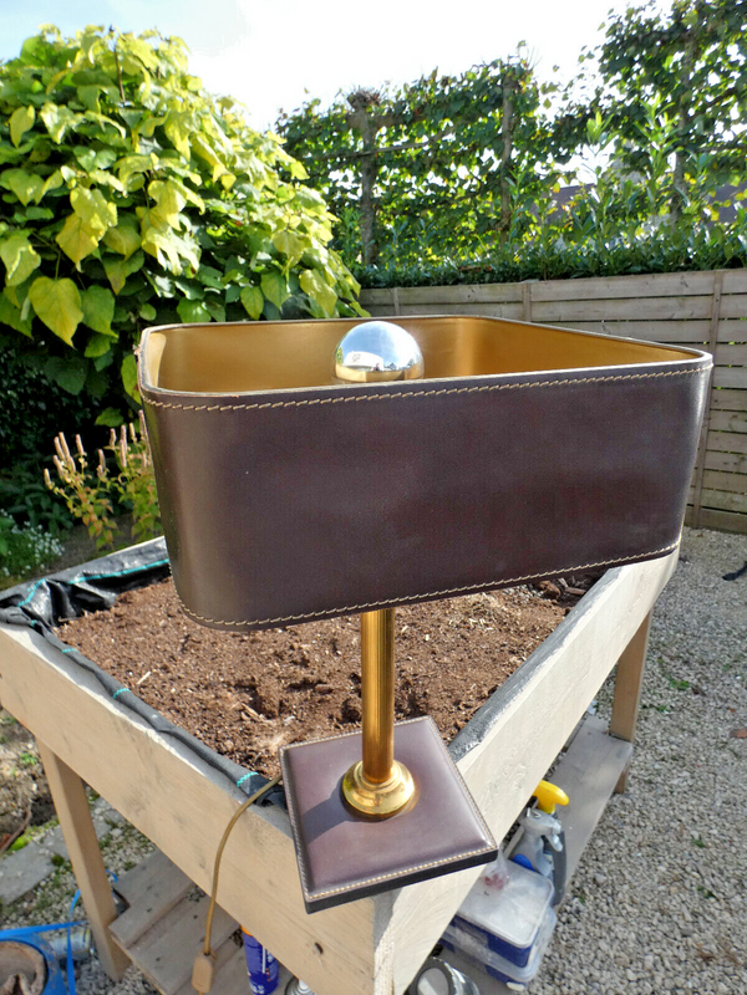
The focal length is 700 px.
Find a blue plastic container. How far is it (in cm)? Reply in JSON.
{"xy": [507, 913], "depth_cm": 116.5}
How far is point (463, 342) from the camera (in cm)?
85.9
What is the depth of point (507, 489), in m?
0.52
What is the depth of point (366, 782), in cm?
70.3
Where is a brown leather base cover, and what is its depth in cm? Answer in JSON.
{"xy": [382, 842], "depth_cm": 66.0}
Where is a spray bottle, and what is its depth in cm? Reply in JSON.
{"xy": [544, 837], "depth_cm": 131.9}
